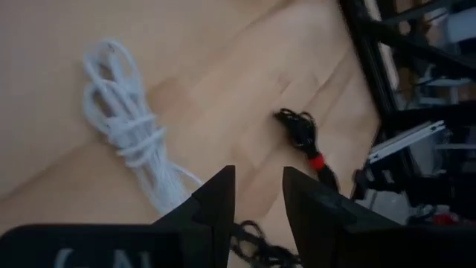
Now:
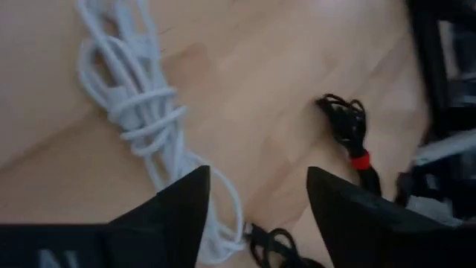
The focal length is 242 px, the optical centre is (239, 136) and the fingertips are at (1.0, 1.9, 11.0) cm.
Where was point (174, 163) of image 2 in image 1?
[159, 171]
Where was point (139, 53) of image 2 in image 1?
[129, 90]
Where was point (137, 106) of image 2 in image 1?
[129, 130]
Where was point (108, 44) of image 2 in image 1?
[105, 86]
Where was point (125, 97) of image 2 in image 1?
[120, 124]
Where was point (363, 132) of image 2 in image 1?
[313, 138]
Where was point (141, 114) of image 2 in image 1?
[132, 135]
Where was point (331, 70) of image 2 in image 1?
[284, 88]
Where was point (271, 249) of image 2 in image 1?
[243, 239]
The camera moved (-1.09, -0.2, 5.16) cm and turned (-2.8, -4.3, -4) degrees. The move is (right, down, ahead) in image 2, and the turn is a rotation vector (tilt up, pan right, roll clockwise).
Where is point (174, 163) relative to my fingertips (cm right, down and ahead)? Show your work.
In image 1: (159, 171)
Lens distortion: small
With the camera's turn undone = (159, 171) rotated by (2.8, 4.3, 4) degrees = (177, 154)
Disparity in y = 154 - 163 = -9 px, too small to triangulate
Depth: about 14.6 cm
Right of the camera = (x - centre x) * depth / focal length = (174 - 239) * 14.6 / 242 = -3.9 cm
Down from the camera = (y - centre y) * depth / focal length = (163 - 136) * 14.6 / 242 = 1.6 cm
Offset = (right, down, depth) - fingertips = (-3.9, 1.6, 14.6) - (1.0, 1.9, 11.0) = (-4.9, -0.3, 3.6) cm
Between the fingers? no
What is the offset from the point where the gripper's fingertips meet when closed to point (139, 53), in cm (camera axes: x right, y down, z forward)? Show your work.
In image 1: (129, 90)
Lens distortion: small
With the camera's turn undone = (129, 90) rotated by (2.8, 4.3, 4) degrees = (153, 72)
Disparity in y = 72 - 53 = 19 px
Pixels from centre = 72 - 136 = -64 px
Depth = (focal length * move down - pixels from centre * move ahead) / disparity = (242 * (-0.2) - (-64) * 5.16) / 19 = (-48.4 - (-330.24)) / 19 = 281.84 / 19 = 14.8 cm
Right of the camera = (x - centre x) * depth / focal length = (139 - 239) * 14.8 / 242 = -6.1 cm
Down from the camera = (y - centre y) * depth / focal length = (53 - 136) * 14.8 / 242 = -5.1 cm
Offset = (right, down, depth) - fingertips = (-6.1, -5.1, 14.8) - (1.0, 1.9, 11.0) = (-7.1, -7.0, 3.8) cm
Between the fingers? no
